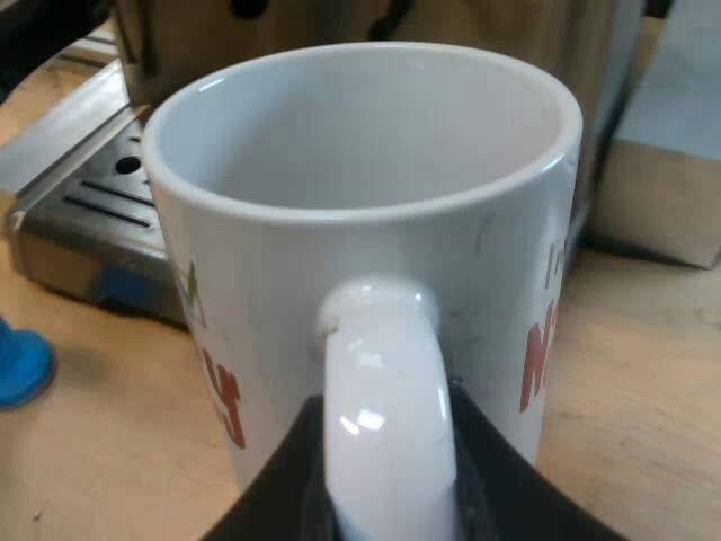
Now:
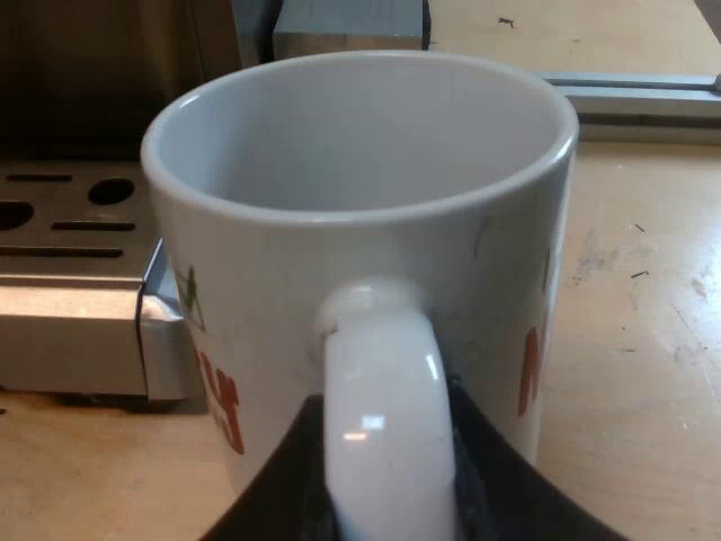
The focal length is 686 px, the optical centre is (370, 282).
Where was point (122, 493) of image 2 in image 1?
hidden
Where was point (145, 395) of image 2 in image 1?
hidden
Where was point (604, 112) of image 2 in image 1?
out of view
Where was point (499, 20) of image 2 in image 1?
out of view
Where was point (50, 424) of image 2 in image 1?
hidden
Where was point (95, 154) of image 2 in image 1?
hidden
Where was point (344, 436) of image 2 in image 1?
moved
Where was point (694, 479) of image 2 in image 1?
out of view
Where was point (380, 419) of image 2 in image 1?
moved
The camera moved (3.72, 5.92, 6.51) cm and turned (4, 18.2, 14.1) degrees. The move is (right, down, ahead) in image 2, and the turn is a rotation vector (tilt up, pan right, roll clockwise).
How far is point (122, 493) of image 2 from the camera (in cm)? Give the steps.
Match in image 1: hidden, so can't triangulate
Depth ≈ 25.9 cm
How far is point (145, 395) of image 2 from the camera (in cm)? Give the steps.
Match in image 1: hidden, so can't triangulate
Depth ≈ 27.3 cm
